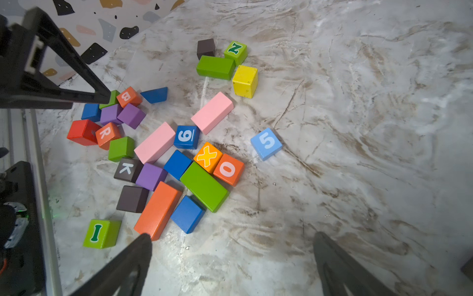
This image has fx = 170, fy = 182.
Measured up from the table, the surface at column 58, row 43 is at 13.7 centimeters.
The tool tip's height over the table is 10.6 centimeters.
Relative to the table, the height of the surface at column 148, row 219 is 1.5 centimeters.
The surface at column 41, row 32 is 14.8 centimeters above the table.
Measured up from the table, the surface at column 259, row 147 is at 1.5 centimeters.
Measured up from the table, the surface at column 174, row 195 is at 1.5 centimeters.
